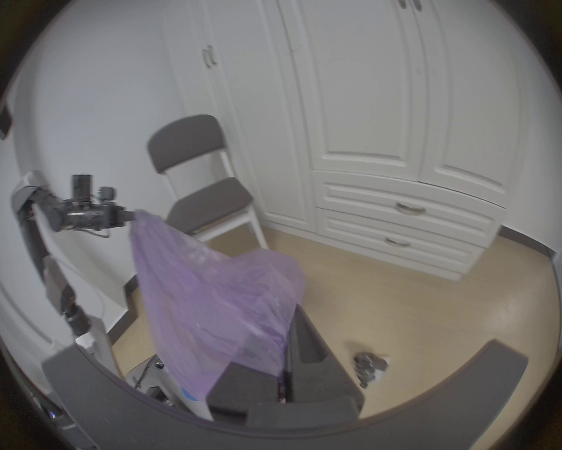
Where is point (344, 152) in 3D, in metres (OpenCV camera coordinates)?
(0.224, -0.258, 0.478)

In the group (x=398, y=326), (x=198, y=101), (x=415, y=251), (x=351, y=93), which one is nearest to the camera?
(x=351, y=93)

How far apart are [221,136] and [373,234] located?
2.846ft

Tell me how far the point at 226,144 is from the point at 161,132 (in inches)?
13.79

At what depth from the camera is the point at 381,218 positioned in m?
0.540

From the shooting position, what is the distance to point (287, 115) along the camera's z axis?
0.494 m

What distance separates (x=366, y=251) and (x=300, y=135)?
62.0 cm

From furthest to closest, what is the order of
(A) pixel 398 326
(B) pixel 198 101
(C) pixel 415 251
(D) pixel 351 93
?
(B) pixel 198 101, (C) pixel 415 251, (A) pixel 398 326, (D) pixel 351 93

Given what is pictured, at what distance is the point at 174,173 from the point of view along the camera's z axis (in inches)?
38.71

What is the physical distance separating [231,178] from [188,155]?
256 millimetres

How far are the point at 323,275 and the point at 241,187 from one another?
1.837ft

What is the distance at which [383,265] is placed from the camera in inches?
26.15

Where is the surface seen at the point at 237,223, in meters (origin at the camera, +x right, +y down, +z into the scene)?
(-0.164, -0.010, 0.563)

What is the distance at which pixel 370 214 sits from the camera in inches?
22.12

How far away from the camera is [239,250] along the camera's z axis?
3.167 ft

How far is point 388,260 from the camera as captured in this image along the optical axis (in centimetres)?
65.3

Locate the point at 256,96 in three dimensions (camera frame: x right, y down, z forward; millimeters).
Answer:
(-99, -519, 491)

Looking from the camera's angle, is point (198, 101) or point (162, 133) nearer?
point (162, 133)

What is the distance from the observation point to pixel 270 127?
56.1cm

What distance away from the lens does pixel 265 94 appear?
1.544 ft

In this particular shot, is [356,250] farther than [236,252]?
No

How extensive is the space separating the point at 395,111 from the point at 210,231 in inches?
28.13

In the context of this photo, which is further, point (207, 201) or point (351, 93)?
point (207, 201)
